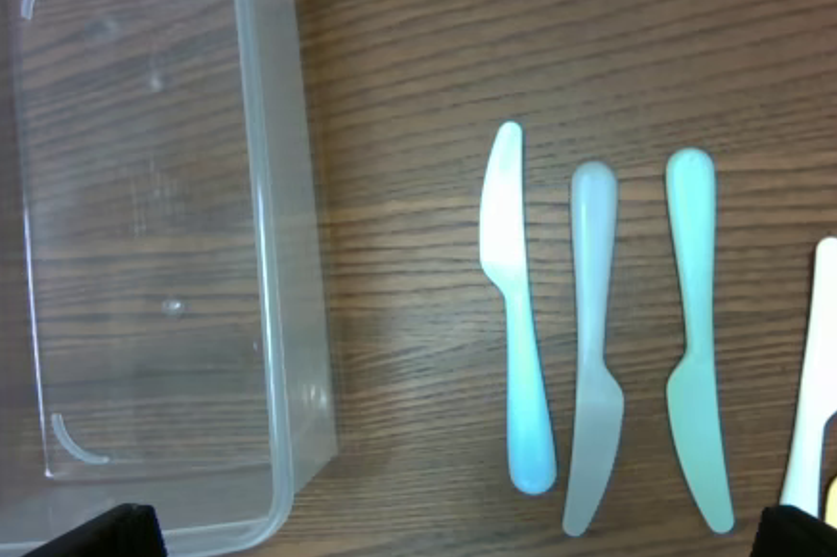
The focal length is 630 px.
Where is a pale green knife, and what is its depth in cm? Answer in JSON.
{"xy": [690, 168], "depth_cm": 29.0}
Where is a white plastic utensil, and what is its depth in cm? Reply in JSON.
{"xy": [830, 356], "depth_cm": 28.0}
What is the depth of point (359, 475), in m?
0.307
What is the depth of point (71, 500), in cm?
32.2
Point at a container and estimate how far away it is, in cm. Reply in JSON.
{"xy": [75, 125], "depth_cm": 33.4}
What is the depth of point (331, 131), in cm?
31.6
